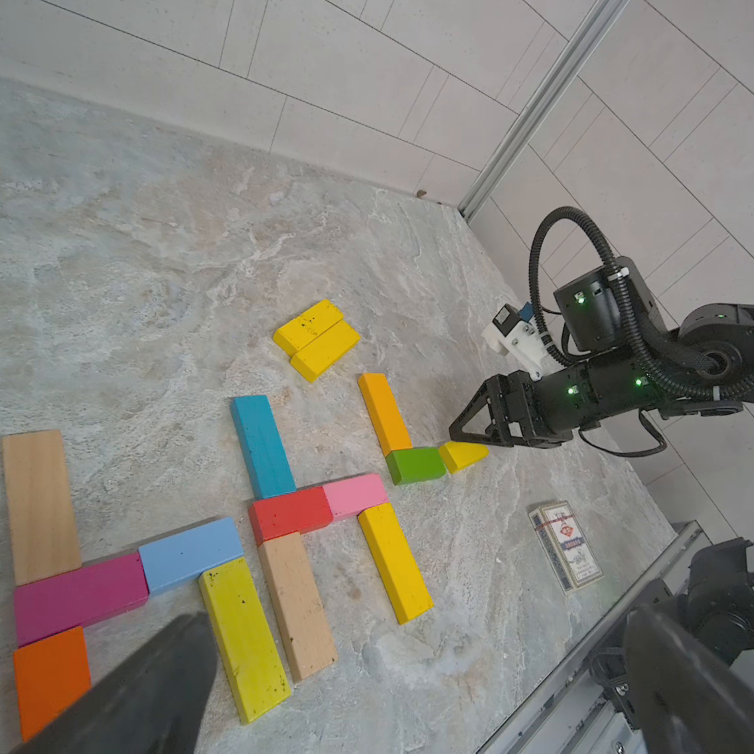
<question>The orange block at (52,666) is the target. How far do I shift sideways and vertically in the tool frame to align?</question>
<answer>19 cm left and 14 cm down</answer>
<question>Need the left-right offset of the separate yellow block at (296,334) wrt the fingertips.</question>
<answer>13 cm left</answer>
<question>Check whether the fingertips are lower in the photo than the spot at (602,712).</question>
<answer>no</answer>
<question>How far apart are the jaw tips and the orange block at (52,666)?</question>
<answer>25 cm</answer>
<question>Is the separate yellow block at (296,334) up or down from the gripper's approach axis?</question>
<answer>down</answer>
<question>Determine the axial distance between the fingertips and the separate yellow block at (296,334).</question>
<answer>36 cm</answer>
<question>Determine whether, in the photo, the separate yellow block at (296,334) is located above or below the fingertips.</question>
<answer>above</answer>
